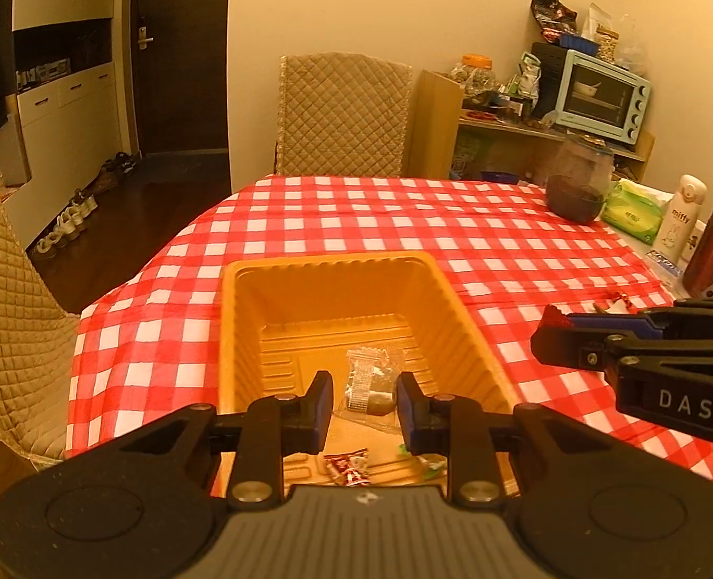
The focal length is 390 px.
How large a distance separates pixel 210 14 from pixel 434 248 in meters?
2.815

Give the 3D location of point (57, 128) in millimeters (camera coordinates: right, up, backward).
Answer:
(-1798, 952, -1653)

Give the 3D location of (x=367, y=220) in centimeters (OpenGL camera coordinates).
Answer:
(1.7, 10.6, -59.3)

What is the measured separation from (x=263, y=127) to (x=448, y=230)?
1.073 meters

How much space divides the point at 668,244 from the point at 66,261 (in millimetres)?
2404

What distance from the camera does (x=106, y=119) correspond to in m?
2.251

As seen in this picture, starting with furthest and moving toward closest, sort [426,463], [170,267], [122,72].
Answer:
[122,72]
[170,267]
[426,463]

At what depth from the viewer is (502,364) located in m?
0.382

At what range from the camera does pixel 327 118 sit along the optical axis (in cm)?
117.3

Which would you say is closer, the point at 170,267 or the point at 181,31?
the point at 170,267

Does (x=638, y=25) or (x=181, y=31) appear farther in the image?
(x=181, y=31)

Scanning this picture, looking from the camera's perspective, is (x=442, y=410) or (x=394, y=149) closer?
(x=442, y=410)

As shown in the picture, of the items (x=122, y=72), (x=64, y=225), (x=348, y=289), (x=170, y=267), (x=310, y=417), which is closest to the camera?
(x=310, y=417)

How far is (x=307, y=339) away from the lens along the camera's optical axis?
38.8 centimetres

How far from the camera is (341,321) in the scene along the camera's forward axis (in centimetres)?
41.2

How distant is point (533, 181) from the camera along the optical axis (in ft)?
4.958

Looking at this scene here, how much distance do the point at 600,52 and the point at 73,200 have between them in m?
2.855

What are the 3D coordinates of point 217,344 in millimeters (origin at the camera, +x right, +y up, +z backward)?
(-139, -55, -368)

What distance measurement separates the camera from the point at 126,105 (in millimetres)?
2408

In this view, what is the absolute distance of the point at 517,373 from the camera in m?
0.372

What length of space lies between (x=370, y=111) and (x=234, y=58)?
0.567 meters

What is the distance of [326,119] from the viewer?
117.2 cm

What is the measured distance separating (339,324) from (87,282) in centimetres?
170.9
